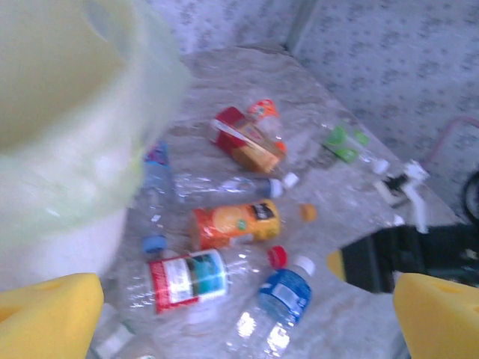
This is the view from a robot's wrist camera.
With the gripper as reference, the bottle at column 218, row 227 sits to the left.
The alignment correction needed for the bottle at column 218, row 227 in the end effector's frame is 0.037 m left and 0.161 m down.
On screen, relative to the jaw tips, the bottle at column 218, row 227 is higher.
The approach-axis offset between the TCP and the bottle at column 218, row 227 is 0.265 m.
